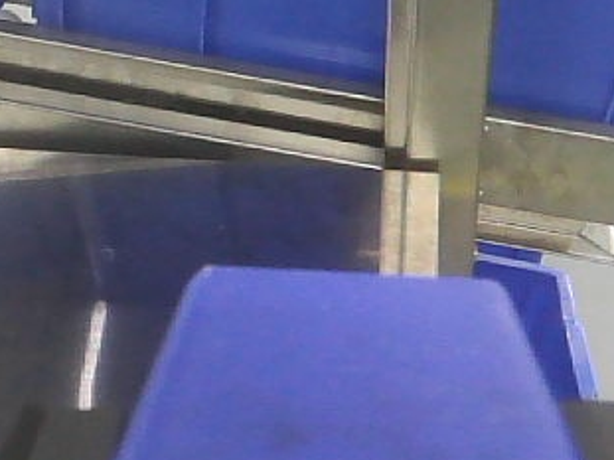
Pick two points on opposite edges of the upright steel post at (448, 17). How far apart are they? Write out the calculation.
Real size ≈ 6.0 cm
Opposite edges: (389, 15), (492, 20)
Apparent size = √((492 − 389)² + (20 − 15)²) = 103 px
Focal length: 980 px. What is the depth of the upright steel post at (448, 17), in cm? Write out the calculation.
Depth = focal length × real size ÷ apparent size = 980 × 6.0 ÷ 103 = 57.1 cm
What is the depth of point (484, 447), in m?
0.085
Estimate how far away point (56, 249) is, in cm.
53.9
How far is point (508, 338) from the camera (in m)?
0.103
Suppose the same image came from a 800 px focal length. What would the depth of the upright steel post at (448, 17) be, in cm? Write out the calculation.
Depth = focal length × real size ÷ apparent size = 800 × 6.0 ÷ 103 = 46.6 cm
